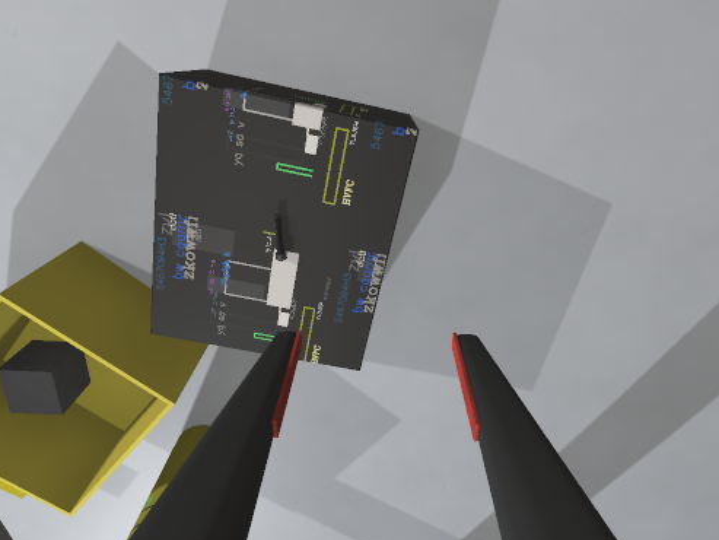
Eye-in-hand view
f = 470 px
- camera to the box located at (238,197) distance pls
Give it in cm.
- 25.4 centimetres
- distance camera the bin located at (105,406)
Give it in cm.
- 40.6 centimetres
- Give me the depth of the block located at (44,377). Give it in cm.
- 34.6 centimetres
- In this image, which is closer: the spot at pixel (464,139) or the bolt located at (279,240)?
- The bolt located at (279,240)
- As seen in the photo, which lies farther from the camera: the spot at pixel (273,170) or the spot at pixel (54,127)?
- The spot at pixel (54,127)
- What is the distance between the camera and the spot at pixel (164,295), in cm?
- 28.0 centimetres
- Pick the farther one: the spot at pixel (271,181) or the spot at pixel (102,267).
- The spot at pixel (102,267)
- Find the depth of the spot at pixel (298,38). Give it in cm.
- 28.6 centimetres
